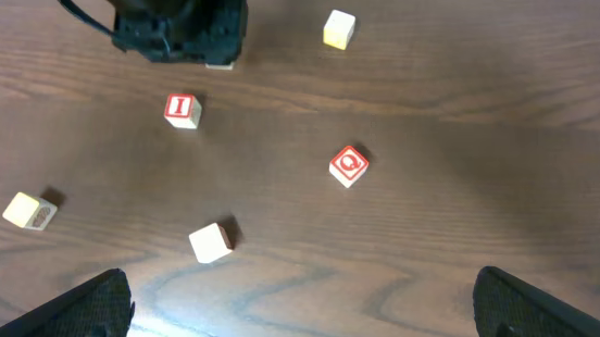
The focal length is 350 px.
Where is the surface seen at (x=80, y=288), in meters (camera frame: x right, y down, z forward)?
(-0.049, 0.027, 0.079)

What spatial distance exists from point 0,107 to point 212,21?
37.0 centimetres

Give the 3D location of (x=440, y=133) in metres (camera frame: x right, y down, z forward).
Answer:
(0.163, -0.041, 0.409)

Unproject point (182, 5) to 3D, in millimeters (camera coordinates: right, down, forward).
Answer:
(-80, -110, 235)

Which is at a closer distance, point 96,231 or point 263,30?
point 96,231

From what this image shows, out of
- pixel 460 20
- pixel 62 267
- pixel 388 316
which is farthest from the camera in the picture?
pixel 460 20

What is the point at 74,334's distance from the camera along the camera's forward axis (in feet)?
0.238

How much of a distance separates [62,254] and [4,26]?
1.129ft

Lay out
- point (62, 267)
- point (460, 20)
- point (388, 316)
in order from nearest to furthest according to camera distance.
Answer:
point (388, 316) < point (62, 267) < point (460, 20)

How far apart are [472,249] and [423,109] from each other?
0.545 ft

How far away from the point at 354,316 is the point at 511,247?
180 mm

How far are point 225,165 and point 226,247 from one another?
0.099 m

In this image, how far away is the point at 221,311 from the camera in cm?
36.6

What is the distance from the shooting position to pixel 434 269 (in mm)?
368

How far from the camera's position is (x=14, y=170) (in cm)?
42.2

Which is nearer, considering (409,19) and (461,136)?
(461,136)

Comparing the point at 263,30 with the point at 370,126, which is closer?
the point at 370,126

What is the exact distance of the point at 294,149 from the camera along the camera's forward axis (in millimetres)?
412

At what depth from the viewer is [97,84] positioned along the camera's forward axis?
0.451 m

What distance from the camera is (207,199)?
401mm

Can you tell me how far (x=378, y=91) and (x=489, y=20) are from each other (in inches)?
7.01

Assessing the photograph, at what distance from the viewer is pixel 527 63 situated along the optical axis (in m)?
0.429

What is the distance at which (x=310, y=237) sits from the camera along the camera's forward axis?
0.383 m
